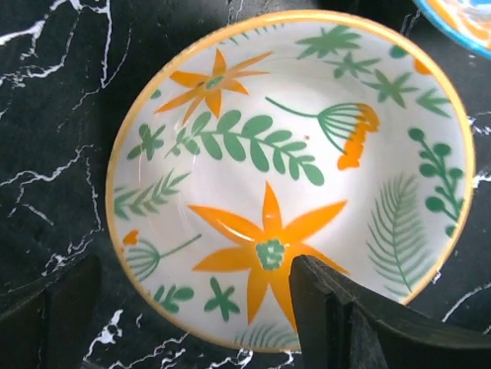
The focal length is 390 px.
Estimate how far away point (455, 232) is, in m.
0.14
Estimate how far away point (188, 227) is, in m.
0.17
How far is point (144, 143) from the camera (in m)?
0.12
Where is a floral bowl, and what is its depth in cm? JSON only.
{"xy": [302, 131], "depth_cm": 16.2}
